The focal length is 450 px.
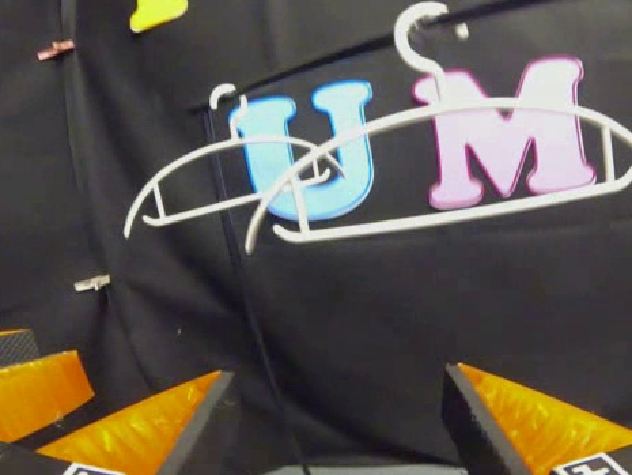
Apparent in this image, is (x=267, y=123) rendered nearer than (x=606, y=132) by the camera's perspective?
No

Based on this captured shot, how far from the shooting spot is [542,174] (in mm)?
790

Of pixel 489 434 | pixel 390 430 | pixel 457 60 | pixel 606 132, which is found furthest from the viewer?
pixel 390 430

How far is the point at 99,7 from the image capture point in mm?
925

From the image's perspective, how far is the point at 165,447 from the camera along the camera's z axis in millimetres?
100

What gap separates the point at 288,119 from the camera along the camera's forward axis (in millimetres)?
911

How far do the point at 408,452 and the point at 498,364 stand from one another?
440 millimetres

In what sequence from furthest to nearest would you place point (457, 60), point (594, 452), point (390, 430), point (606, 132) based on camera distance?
point (390, 430)
point (457, 60)
point (606, 132)
point (594, 452)

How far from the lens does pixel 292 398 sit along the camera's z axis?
1.160 metres

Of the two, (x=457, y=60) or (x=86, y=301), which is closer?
(x=457, y=60)

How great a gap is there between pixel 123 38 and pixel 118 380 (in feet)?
3.502

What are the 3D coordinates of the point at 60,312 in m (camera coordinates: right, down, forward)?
(-0.640, 0.235, 0.946)

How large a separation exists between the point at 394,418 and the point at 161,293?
29.34 inches

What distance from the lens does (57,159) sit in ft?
3.179

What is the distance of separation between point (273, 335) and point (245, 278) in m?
0.192

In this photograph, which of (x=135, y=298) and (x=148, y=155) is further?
(x=135, y=298)

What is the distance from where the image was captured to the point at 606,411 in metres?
0.898

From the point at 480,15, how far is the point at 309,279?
2.737 feet

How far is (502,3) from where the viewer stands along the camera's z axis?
0.242 m

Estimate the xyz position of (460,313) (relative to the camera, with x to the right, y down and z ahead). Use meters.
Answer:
(0.325, 0.204, 0.942)

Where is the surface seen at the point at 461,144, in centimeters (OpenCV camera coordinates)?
(29.8, -20.9, 83.1)

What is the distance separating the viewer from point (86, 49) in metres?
0.964
